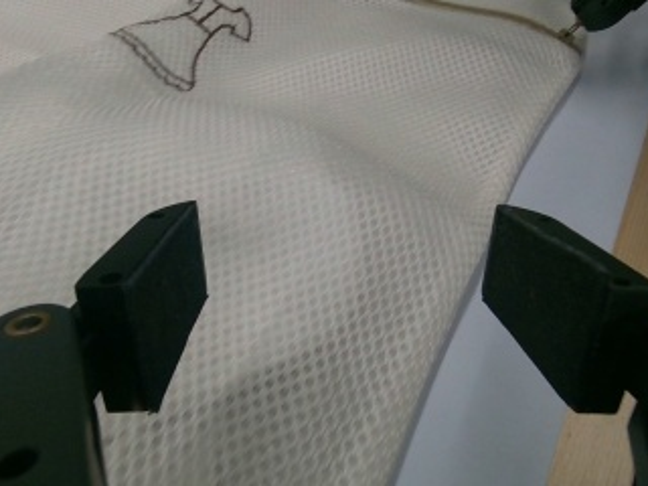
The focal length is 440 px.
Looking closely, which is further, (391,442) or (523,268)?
(391,442)

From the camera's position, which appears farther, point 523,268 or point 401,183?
point 401,183

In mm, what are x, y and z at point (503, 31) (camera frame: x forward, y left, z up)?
(265, -108, 127)

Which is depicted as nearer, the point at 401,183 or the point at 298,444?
the point at 298,444

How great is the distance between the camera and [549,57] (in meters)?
0.255

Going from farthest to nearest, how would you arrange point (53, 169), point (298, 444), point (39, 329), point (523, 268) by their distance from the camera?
point (53, 169) > point (298, 444) > point (523, 268) > point (39, 329)

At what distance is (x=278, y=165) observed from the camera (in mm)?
176

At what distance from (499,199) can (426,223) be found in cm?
4.7

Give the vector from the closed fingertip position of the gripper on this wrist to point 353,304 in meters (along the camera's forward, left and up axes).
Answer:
(0.041, -0.002, -0.019)

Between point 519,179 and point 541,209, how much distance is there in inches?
0.72

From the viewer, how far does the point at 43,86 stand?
0.190 metres

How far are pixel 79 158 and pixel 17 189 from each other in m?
0.024

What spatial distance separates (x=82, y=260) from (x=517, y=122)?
20.8cm

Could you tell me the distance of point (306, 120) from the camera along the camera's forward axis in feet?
0.674

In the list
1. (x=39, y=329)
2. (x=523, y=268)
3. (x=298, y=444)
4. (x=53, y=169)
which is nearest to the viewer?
(x=39, y=329)

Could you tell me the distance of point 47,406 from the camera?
0.053 meters

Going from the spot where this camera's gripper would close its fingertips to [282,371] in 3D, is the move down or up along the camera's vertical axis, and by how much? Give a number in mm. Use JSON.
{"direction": "down", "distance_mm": 39}

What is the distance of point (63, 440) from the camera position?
0.159 feet

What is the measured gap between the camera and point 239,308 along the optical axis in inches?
5.82

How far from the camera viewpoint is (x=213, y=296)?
149 millimetres

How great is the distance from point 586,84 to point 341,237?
7.67 inches

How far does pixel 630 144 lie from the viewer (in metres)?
0.232

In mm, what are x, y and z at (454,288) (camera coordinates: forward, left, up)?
(162, -48, -17)

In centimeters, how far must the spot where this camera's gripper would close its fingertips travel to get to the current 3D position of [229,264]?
6.0

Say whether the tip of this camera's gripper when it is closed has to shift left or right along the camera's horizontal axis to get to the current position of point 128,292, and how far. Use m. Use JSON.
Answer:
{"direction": "left", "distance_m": 0.040}

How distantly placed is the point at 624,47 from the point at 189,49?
266mm

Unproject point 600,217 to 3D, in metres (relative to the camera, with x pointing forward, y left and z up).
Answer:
(0.204, -0.128, 0.012)
